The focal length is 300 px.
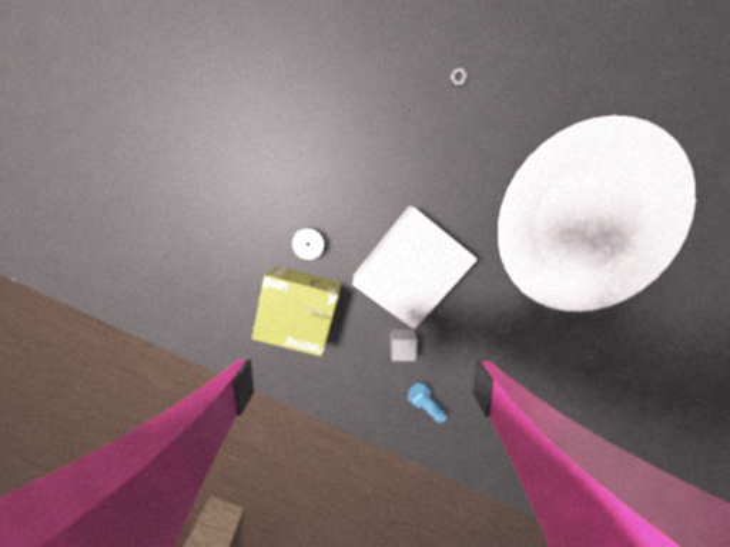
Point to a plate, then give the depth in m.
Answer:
(596,212), 0.320 m

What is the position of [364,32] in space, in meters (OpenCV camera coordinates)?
(-0.001, -0.227, 0.281)

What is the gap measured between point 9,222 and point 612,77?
2.126 feet

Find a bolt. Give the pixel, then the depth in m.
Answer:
(422, 398), 0.359 m

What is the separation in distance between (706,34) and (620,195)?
0.508 ft

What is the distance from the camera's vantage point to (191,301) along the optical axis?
0.35 meters

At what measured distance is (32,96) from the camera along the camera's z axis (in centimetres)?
29.6

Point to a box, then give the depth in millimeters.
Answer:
(412,268), 304 millimeters

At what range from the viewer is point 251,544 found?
1326mm

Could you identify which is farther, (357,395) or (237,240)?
(357,395)

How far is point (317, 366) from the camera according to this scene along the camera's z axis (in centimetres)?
37.6

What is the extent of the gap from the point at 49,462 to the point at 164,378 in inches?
26.20

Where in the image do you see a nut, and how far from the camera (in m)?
(462,77), 0.286 m

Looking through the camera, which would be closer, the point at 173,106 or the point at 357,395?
the point at 173,106

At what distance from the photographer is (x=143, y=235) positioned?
33.2cm

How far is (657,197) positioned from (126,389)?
5.019 feet

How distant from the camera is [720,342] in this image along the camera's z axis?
14.38 inches

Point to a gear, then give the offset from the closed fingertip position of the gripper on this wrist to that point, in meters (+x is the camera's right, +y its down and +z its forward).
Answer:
(304,245), offset (-0.064, -0.072, 0.195)

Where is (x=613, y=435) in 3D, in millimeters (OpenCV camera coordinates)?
(336, 218, 403)

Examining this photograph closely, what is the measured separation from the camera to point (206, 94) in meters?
0.29

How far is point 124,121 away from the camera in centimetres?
30.2

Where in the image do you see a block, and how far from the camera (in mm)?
[402, 345], 337 mm

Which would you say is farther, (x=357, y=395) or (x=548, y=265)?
(x=357, y=395)
